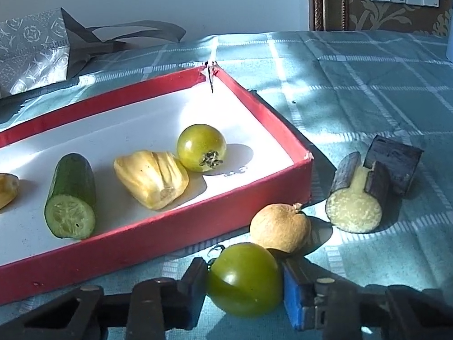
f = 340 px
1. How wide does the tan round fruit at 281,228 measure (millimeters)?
I'd say 31 mm.
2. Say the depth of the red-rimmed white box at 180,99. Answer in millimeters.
That's 325 mm.
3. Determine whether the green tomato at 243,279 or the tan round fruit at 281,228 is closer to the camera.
The green tomato sits closer.
